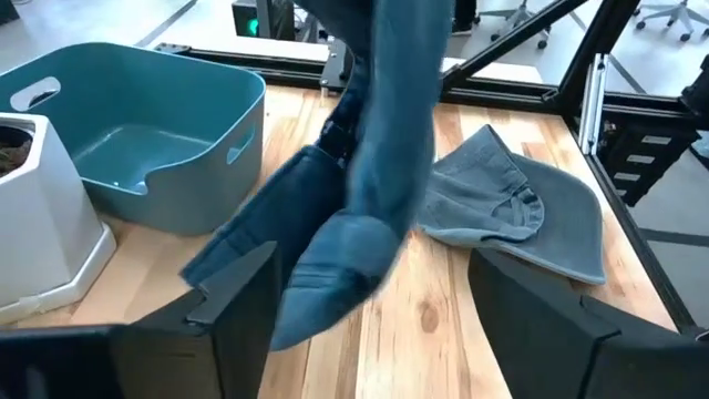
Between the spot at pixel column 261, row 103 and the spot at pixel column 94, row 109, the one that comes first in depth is the spot at pixel column 261, row 103.
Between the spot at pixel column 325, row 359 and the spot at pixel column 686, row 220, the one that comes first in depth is the spot at pixel column 325, row 359.
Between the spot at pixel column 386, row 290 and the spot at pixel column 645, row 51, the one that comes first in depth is the spot at pixel column 386, row 290.
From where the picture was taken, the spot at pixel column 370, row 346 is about 33 centimetres away.
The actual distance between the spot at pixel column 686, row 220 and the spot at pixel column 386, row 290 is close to 207 centimetres.
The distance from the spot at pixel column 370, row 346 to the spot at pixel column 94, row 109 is 48 centimetres.
